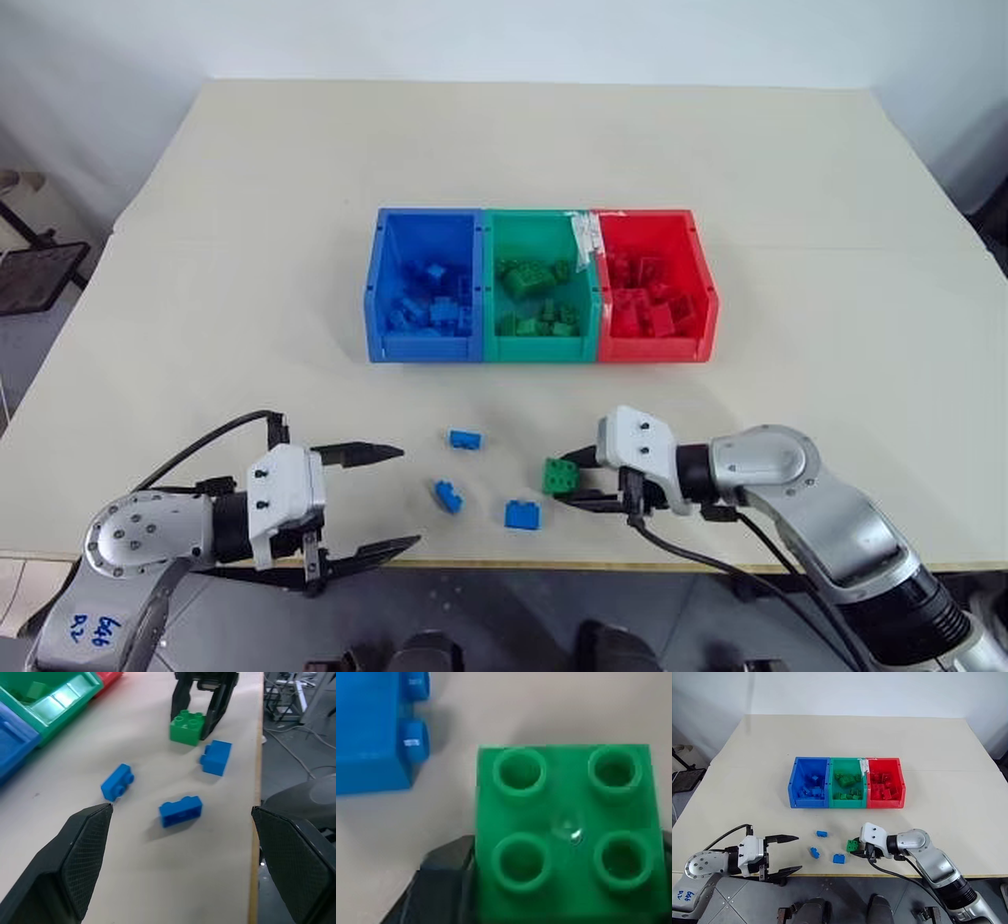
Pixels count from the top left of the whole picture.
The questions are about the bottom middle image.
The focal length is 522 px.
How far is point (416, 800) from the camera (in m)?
0.112
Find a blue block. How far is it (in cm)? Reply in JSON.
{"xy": [364, 714], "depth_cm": 10.2}
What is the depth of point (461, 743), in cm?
11.8
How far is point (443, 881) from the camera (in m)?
0.072
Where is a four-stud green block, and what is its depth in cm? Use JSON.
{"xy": [569, 832], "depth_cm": 8.3}
